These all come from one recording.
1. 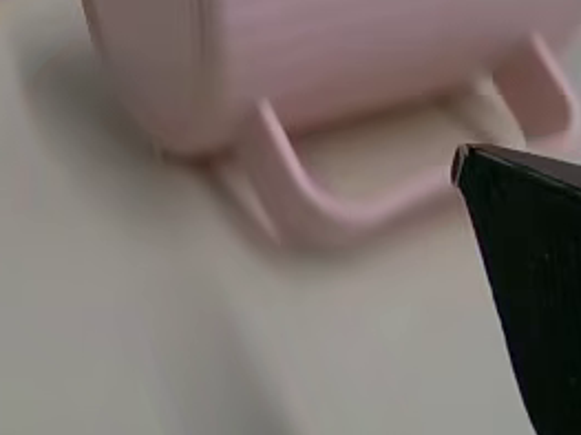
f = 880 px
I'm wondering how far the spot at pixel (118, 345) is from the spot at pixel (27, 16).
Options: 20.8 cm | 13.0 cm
13.0 cm
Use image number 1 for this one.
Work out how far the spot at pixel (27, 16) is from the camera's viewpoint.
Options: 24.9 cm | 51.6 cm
24.9 cm
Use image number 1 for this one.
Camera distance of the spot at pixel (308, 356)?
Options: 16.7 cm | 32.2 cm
16.7 cm
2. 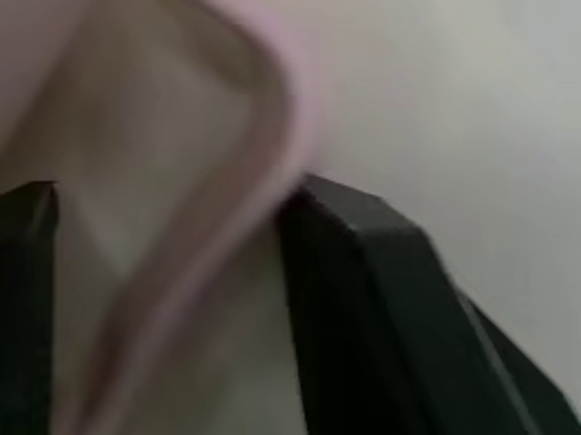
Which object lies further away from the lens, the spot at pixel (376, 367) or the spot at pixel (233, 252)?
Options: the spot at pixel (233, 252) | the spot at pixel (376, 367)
the spot at pixel (233, 252)
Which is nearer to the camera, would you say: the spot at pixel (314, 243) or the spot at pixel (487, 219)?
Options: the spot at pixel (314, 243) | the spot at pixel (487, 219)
the spot at pixel (314, 243)
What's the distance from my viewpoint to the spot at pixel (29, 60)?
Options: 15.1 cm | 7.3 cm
7.3 cm
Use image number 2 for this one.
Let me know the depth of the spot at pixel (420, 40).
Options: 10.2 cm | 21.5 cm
10.2 cm
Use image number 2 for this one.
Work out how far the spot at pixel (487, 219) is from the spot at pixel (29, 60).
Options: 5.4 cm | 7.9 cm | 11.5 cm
5.4 cm
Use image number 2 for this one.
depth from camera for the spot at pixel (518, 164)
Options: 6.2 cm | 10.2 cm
10.2 cm
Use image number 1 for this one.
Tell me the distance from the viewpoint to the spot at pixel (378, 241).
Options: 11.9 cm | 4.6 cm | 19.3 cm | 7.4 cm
19.3 cm
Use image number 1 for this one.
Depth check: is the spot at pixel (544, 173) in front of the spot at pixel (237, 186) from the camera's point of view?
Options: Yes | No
Yes
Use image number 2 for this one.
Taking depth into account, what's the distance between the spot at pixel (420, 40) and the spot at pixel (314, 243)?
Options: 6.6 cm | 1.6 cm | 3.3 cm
3.3 cm
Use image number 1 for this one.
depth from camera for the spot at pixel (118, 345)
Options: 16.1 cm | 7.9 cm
16.1 cm
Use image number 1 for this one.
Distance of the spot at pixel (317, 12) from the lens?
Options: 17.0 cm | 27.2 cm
17.0 cm
